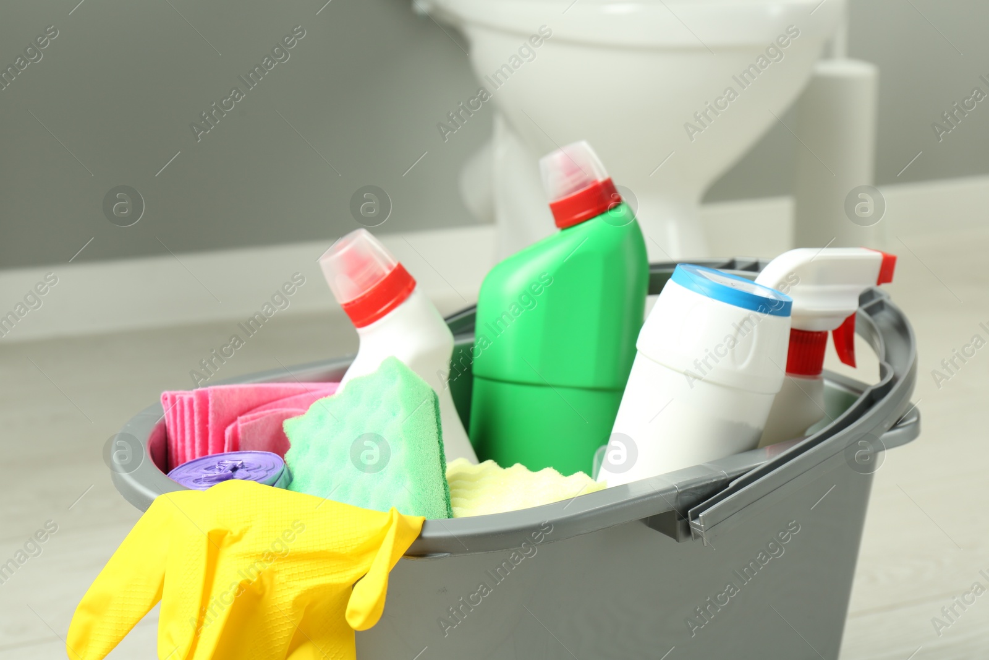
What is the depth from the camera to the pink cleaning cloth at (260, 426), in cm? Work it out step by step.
Edge pixels: (162, 405), (338, 386)
Actual size parallel to the image plane ≈ 9.0 cm
Size in pixels = √((338 − 162)² + (405 − 386)²) = 177 px
Focal length ≈ 3470 px
Depth = focal length × actual size ÷ size in pixels = 3470 × 9.0 ÷ 177 = 176.4 cm
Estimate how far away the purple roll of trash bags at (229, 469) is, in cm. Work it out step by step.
Edge pixels: (168, 475), (289, 472)
Actual size parallel to the image plane ≈ 6.0 cm
Size in pixels = √((289 − 168)² + (475 − 472)²) = 121 px
Depth = focal length × actual size ÷ size in pixels = 3470 × 6.0 ÷ 121 = 172.1 cm
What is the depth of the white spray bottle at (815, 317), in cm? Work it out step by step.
Edge pixels: (800, 248), (800, 437)
Actual size parallel to the image plane ≈ 9.6 cm
Size in pixels = 437 − 248 = 189 px
Depth = focal length × actual size ÷ size in pixels = 3470 × 9.6 ÷ 189 = 176.3 cm
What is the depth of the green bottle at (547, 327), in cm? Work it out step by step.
Edge pixels: (593, 149), (528, 468)
Actual size parallel to the image plane ≈ 17.1 cm
Size in pixels = √((593 − 528)² + (468 − 149)²) = 326 px
Depth = focal length × actual size ÷ size in pixels = 3470 × 17.1 ÷ 326 = 182.0 cm
